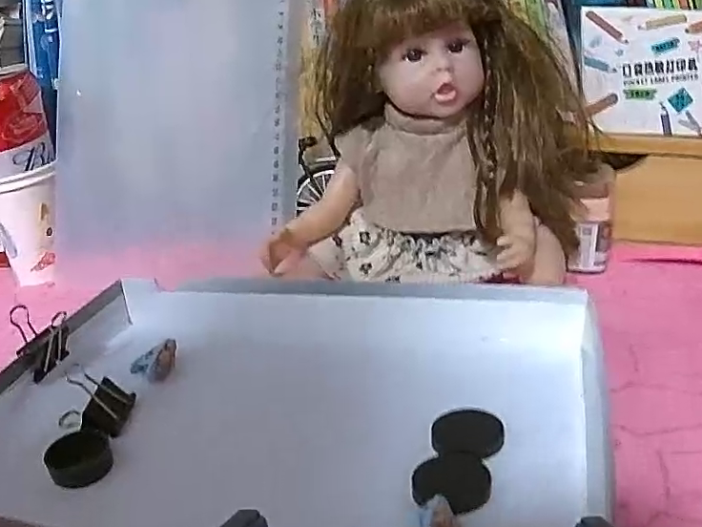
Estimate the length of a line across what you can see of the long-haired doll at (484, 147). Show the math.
Real size: about 19.3 cm
Edge pixels: (316, 105), (590, 174)
Size in pixels = sqrt((590 - 316)^2 + (174 - 105)^2) = 283 px
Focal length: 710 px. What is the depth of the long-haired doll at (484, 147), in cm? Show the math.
Distance = focal length * real size / size in pixels = 710 * 19.3 / 283 = 48.4 cm
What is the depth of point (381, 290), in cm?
41.0
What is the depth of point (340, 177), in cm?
48.3
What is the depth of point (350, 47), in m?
0.41
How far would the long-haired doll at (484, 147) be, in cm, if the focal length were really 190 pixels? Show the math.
Distance = focal length * real size / size in pixels = 190 * 19.3 / 283 = 13.0 cm
